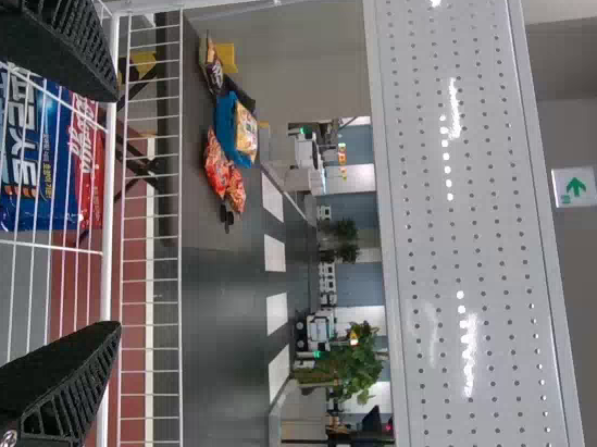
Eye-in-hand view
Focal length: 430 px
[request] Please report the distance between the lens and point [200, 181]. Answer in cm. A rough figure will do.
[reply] 146 cm
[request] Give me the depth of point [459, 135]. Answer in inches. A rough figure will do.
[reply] 20 in
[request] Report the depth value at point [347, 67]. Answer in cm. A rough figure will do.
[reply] 187 cm
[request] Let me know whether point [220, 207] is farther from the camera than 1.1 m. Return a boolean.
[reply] true
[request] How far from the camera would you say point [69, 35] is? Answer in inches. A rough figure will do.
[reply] 5 in
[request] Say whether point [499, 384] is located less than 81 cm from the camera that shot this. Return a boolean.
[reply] true
